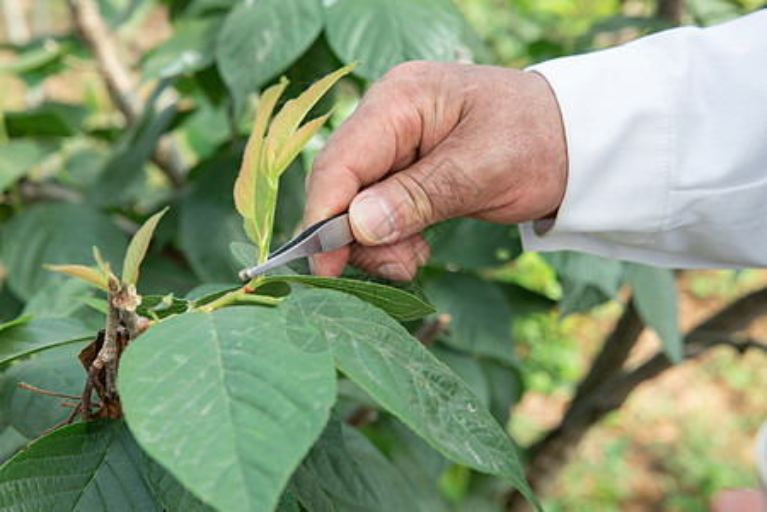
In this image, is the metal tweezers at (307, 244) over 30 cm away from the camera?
Yes.
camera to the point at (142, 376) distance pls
Approx. 38.5 cm.
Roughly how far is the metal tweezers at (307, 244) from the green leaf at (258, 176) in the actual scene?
Approx. 6.7 cm.
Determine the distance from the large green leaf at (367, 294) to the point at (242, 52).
Approx. 25.2 cm.
